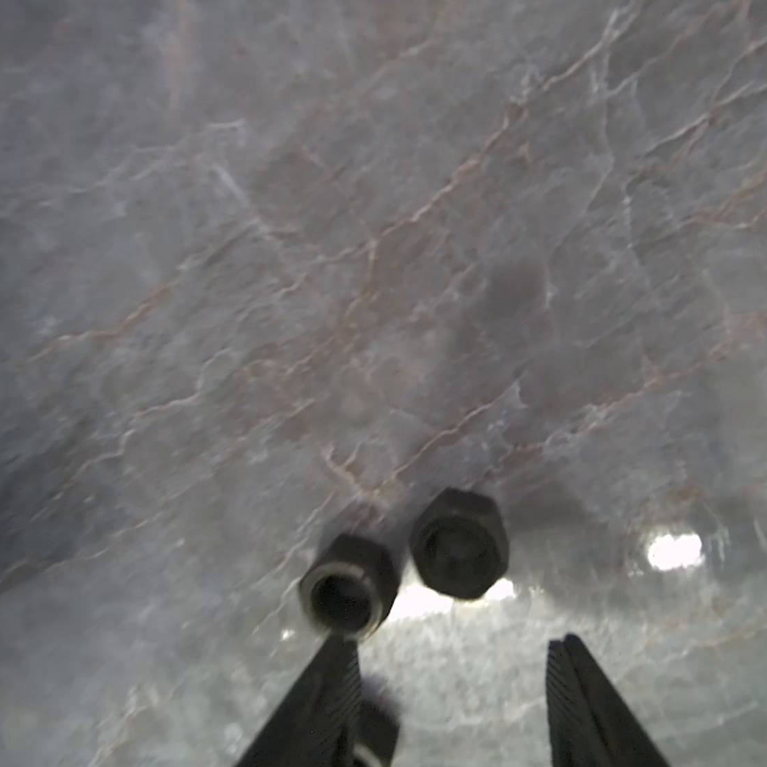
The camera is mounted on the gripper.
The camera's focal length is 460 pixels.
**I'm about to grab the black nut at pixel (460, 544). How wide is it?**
Around 0.022 m

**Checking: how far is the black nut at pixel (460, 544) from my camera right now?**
Around 0.106 m

